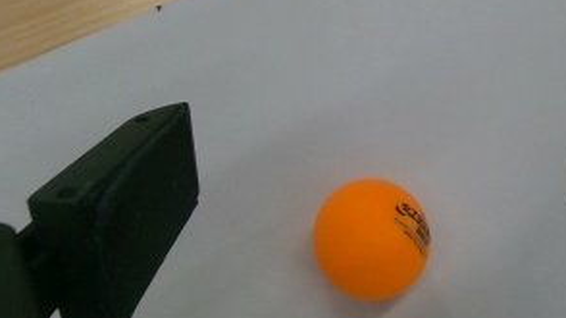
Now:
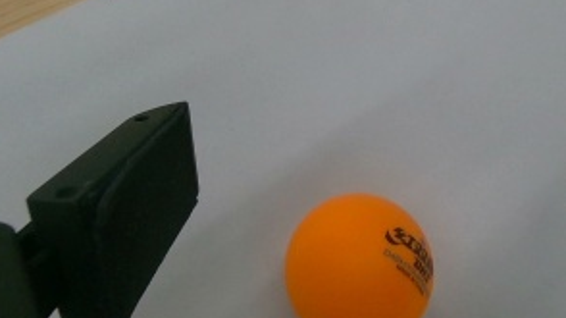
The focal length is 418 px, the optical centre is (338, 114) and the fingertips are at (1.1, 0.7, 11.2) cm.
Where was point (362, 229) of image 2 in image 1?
[375, 205]
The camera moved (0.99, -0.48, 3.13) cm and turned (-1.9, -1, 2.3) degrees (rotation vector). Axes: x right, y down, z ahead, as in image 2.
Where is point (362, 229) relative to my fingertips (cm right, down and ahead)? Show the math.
Match in image 1: (375, 205)
Lens distortion: small
Corrected for the turn = (375, 205) rotated by (1.9, 1, -2.3) degrees = (385, 189)
Parallax in y = 189 - 229 = -40 px
Pixels from centre = 189 - 114 = 75 px
Depth = (focal length * move down - pixels from centre * move ahead) / parallax = (418 * (-0.48) - 75 * 3.13) / (-40) = (-200.64 - 234.75) / (-40) = -435.39 / (-40) = 10.9 cm
Right of the camera = (x - centre x) * depth / focal length = (362 - 338) * 10.9 / 418 = 0.6 cm
Down from the camera = (y - centre y) * depth / focal length = (229 - 114) * 10.9 / 418 = 3.0 cm
Offset = (right, down, depth) - fingertips = (0.6, 3.0, 10.9) - (1.1, 0.7, 11.2) = (-0.5, 2.3, -0.3) cm
If I closed now, would that point be between the fingertips? no
